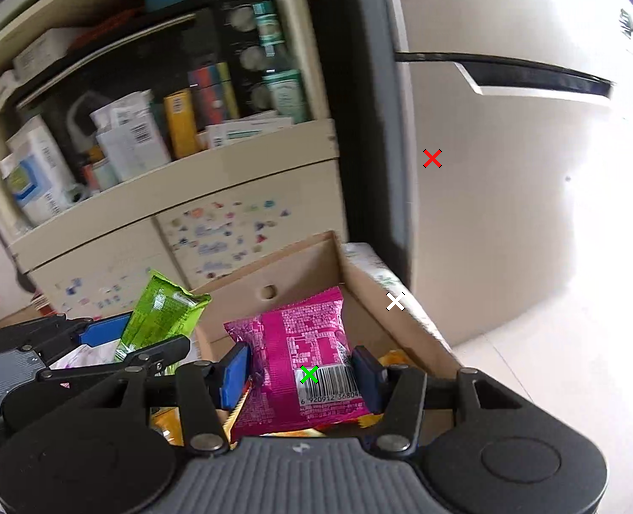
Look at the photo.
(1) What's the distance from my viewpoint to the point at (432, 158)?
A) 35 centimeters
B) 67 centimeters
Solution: A
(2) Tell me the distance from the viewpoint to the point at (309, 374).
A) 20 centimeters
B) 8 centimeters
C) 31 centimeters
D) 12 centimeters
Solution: D
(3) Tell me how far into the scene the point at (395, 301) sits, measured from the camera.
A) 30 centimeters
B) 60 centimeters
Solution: A
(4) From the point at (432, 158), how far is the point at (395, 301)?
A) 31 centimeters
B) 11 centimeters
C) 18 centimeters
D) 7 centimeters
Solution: C
